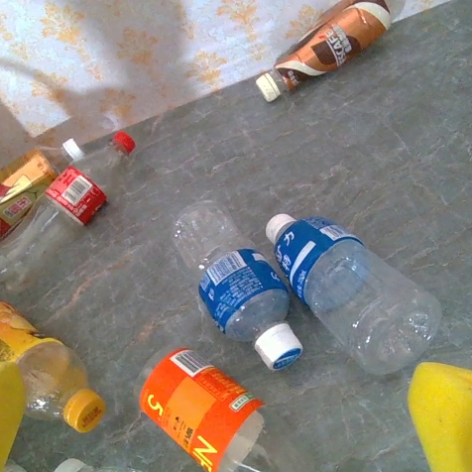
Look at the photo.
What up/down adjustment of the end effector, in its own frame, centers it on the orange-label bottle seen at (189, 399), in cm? 14.5 centimetres down.
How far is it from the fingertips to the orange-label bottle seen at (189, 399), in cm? Approximately 18.9 centimetres.
